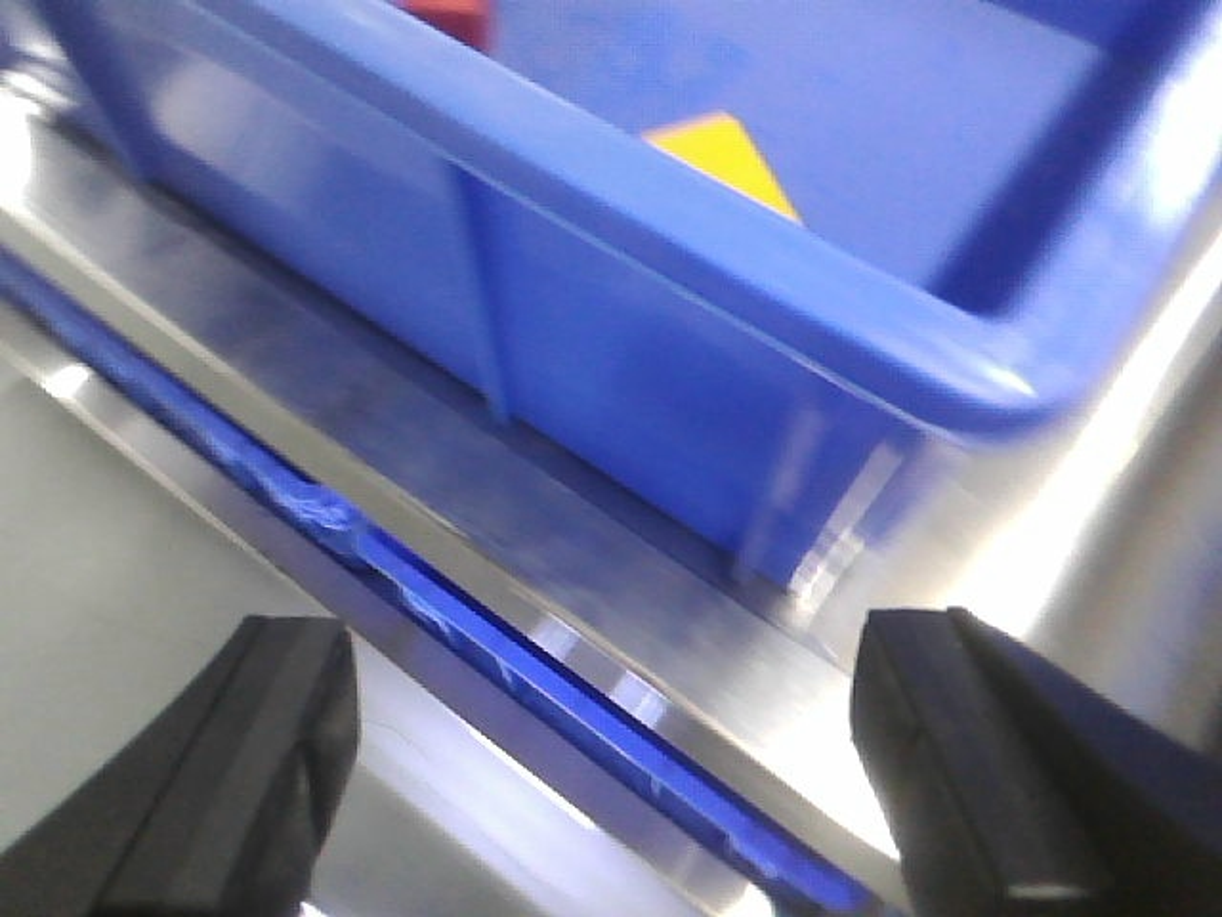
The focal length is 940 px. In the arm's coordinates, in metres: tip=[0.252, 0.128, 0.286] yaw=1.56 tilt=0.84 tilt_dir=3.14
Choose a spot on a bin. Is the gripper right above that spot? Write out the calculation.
Bin: at (631, 211)
Going straight down, the gripper lands at: (613, 808)
Offset right in the image: about 0.002 m
Offset up in the image: about 0.090 m
Image right, in the arm's axes = (cos(yaw), sin(yaw)) = (cos(1.56), sin(1.56)) = (0.011, 1.000)
Image up, in the arm's axes = (-sin(yaw), cos(yaw)) = (-1.000, 0.011)
Move = offset right * image right + offset up * image up = 0.002 * (0.011, 1.000) + 0.090 * (-1.000, 0.011) = (-0.090, 0.003) m
Target = tip + move = (0.252, 0.128) + (-0.090, 0.003) = (0.162, 0.131) m
Distance to move = sqrt((-0.090)^2 + 0.003^2) = 0.090 m
Lined up (within 0.02 m)? 0.090 >= 0.02, so no
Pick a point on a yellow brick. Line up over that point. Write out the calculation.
Yellow brick: at (720, 159)
Going straight down, the gripper lands at: (613, 808)
Offset right in the image: about 0.039 m
Offset up in the image: about 0.228 m
Image right, in the arm's axes = (cos(yaw), sin(yaw)) = (cos(1.56), sin(1.56)) = (0.011, 1.000)
Image up, in the arm's axes = (-sin(yaw), cos(yaw)) = (-1.000, 0.011)
Move = offset right * image right + offset up * image up = 0.039 * (0.011, 1.000) + 0.228 * (-1.000, 0.011) = (-0.228, 0.042) m
Target = tip + move = (0.252, 0.128) + (-0.228, 0.042) = (0.024, 0.170) m
Distance to move = sqrt((-0.228)^2 + 0.042^2) = 0.232 m
Already lined up (within 0.02 m)? 0.232 >= 0.02, so no
